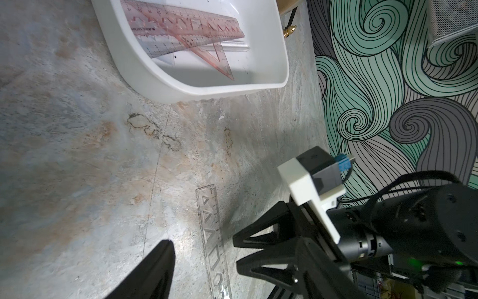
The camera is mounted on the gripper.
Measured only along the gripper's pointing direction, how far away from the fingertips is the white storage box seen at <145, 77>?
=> 7.2 cm
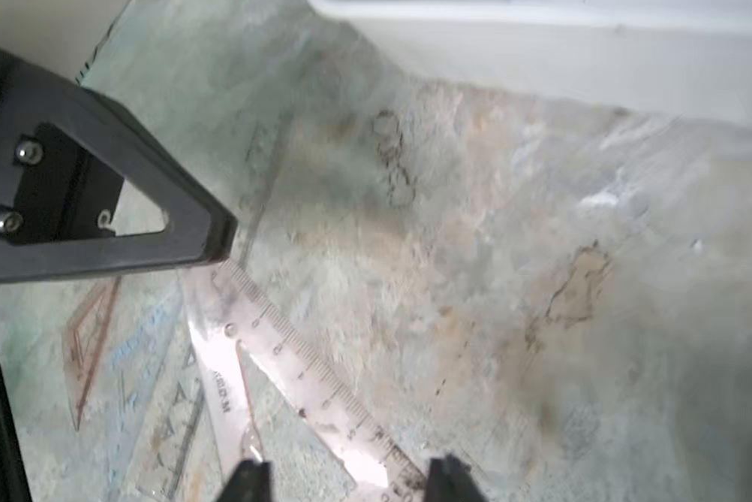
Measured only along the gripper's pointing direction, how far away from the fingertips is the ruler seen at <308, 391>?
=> 9.3 cm
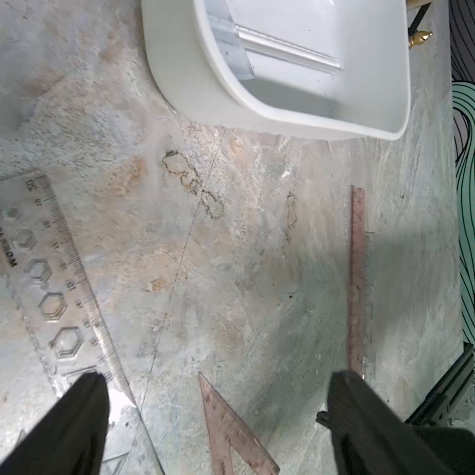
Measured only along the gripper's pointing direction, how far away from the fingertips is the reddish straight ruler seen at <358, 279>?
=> 21.6 cm
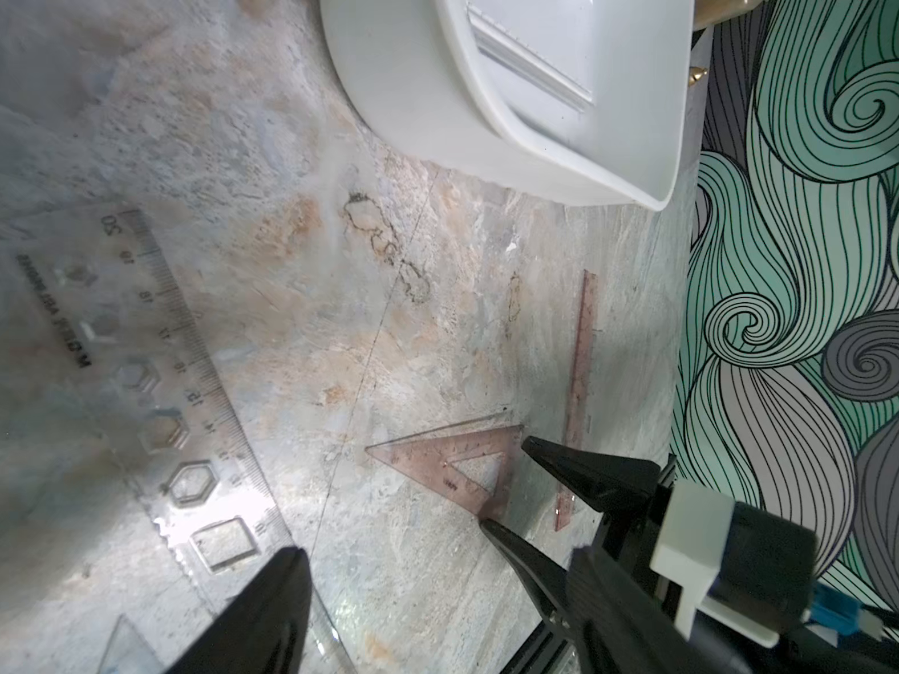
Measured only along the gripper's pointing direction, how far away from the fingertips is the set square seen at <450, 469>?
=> 10.0 cm
